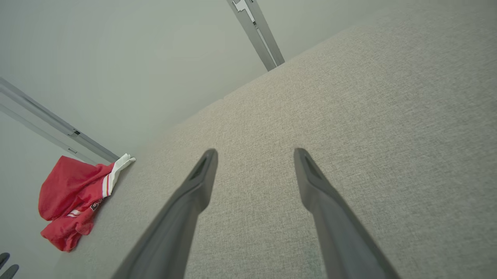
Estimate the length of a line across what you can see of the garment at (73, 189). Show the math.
Actual span ≈ 13.6 cm
Endpoints: (49, 174), (99, 205)
Span in the image = √((99 − 49)² + (205 − 174)²) = 59 px
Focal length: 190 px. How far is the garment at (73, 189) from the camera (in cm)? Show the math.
Depth = focal length × actual span ÷ span in the image = 190 × 13.6 ÷ 59 = 43.8 cm
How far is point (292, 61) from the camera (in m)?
0.412
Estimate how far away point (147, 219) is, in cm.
31.1
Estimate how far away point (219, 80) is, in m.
0.770
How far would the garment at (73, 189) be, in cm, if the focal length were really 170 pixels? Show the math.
Depth = focal length × actual span ÷ span in the image = 170 × 13.6 ÷ 59 = 39.2 cm
